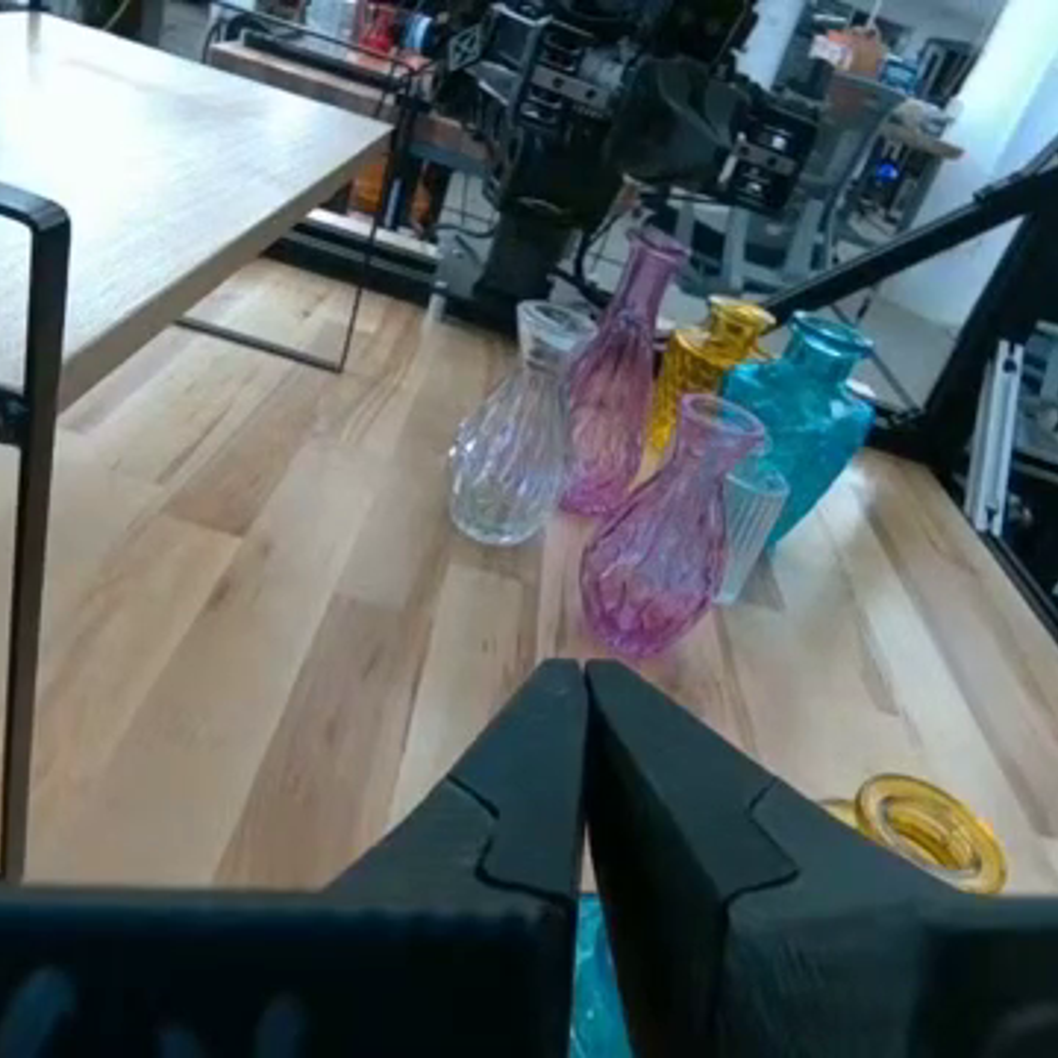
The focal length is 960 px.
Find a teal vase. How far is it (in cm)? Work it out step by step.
Location: (815, 415)
Opposite edges: (741, 365), (843, 466)
Size in pixels = sqrt((843 - 741)**2 + (466 - 365)**2) = 144 px
Actual size ~ 7.8 cm
Depth = focal length * actual size / size in pixels = 960 * 7.8 / 144 = 52.0 cm
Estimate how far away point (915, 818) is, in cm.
22.6
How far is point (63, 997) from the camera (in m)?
0.04
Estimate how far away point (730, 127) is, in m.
0.53
